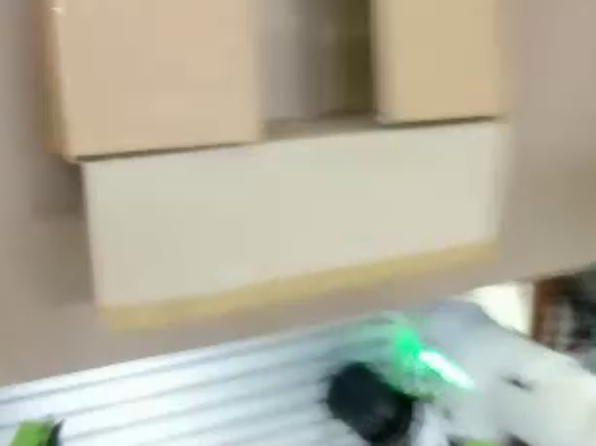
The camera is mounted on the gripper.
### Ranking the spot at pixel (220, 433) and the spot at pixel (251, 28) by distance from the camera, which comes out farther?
the spot at pixel (220, 433)

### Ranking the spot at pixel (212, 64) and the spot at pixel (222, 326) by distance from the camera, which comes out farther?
the spot at pixel (222, 326)

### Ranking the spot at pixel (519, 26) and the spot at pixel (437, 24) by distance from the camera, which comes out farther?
the spot at pixel (519, 26)

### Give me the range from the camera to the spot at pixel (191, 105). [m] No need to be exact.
0.44 m

